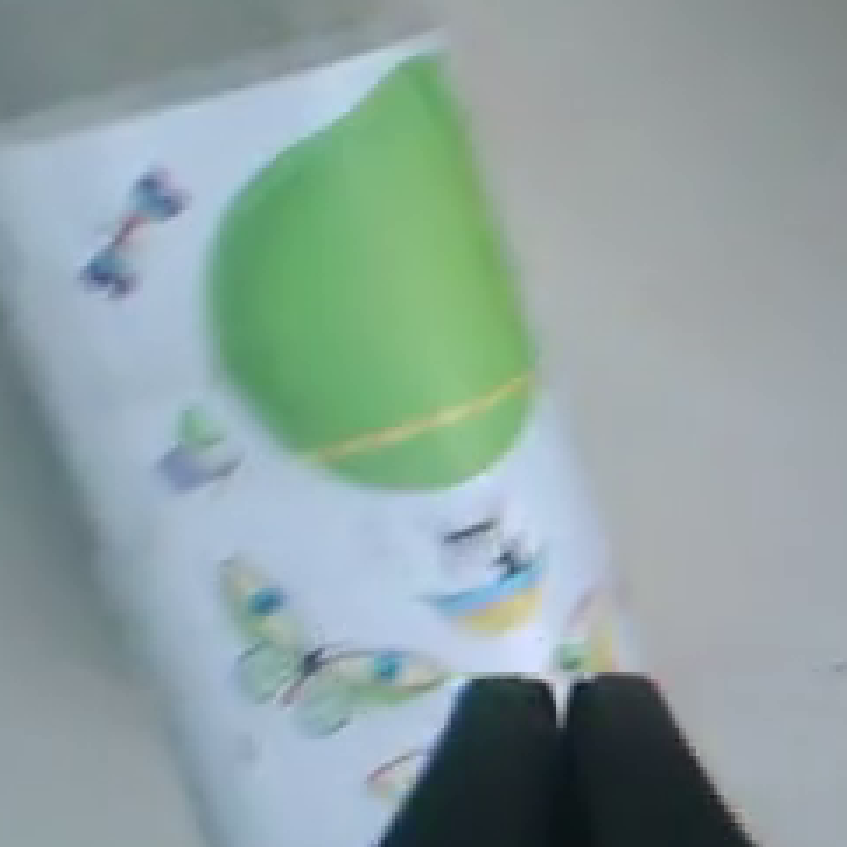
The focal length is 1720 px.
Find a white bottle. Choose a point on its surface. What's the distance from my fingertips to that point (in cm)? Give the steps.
Where the fingertips would meet: at (573, 809), depth: about 12.0 cm
White bottle: at (180, 75), depth: about 19.0 cm
Ahead = object depth - fingertip depth = 19.0 - 12.0 = 7.0 cm
Right of the fingertips: about -4.2 cm
Down from the fingertips: about -6.1 cm
Total distance = sqrt(ahead^2 + right^2 + down^2) = sqrt(7.0^2 + (-4.2)^2 + (-6.1)^2) = 10.2 cm
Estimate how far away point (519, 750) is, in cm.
10.2
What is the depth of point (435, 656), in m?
0.200
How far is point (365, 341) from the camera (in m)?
0.191
